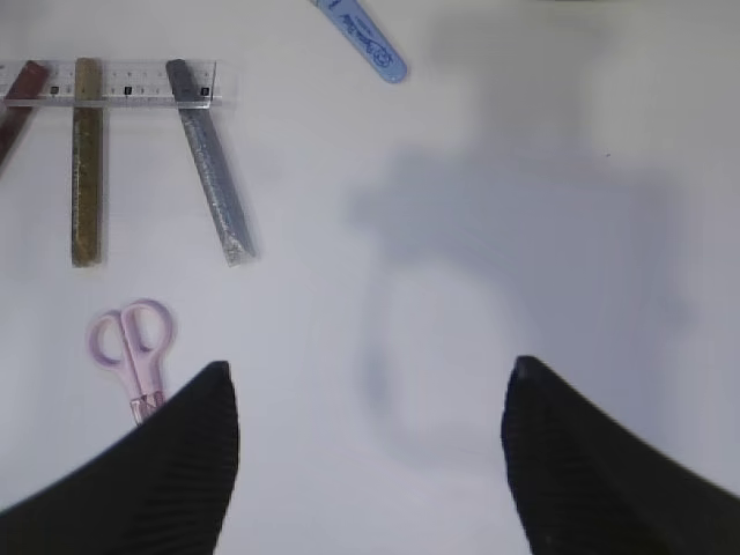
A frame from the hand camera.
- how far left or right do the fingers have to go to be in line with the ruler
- 14.0cm to the left
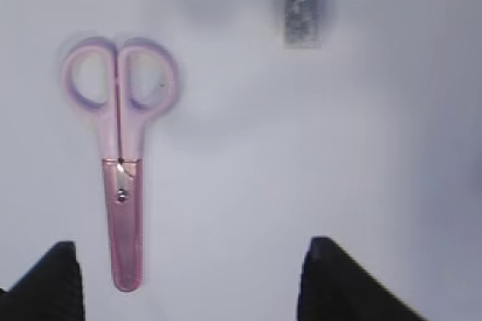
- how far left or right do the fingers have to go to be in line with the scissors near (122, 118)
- 2.8cm to the left
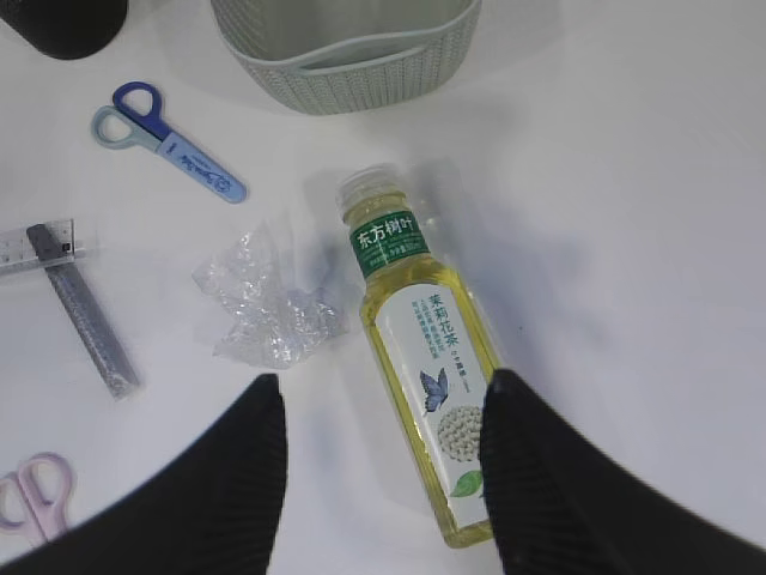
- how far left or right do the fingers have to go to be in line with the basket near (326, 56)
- 2.3cm to the left
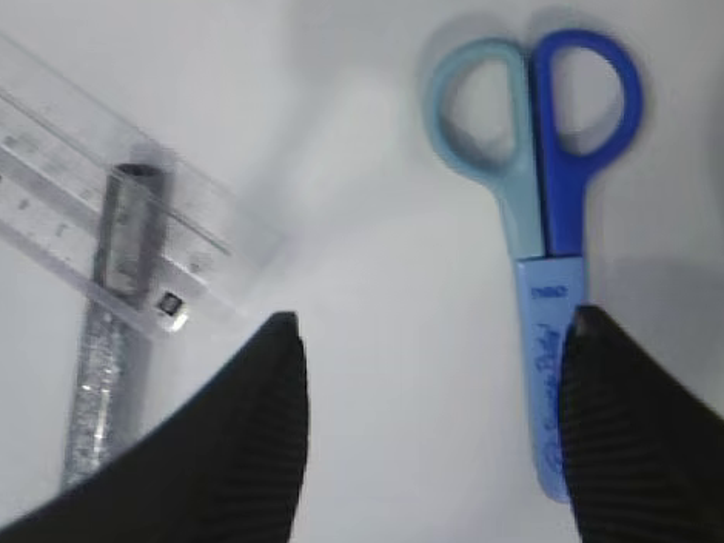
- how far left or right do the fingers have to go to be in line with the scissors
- 2.9cm to the right
